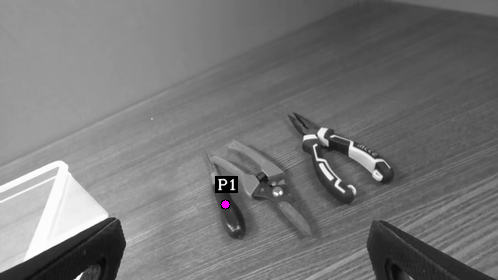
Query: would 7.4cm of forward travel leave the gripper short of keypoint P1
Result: yes
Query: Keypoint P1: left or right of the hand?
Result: left
